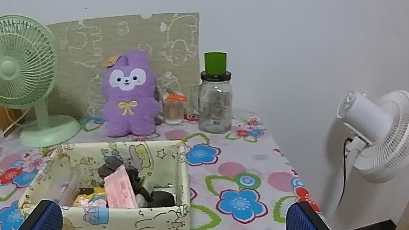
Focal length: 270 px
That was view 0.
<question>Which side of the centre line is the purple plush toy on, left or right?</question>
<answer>left</answer>
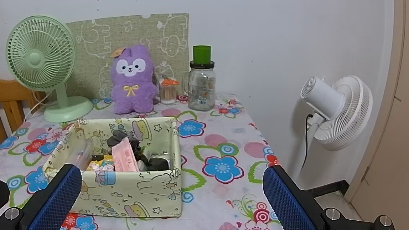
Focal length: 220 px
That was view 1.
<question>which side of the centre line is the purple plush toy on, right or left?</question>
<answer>left</answer>
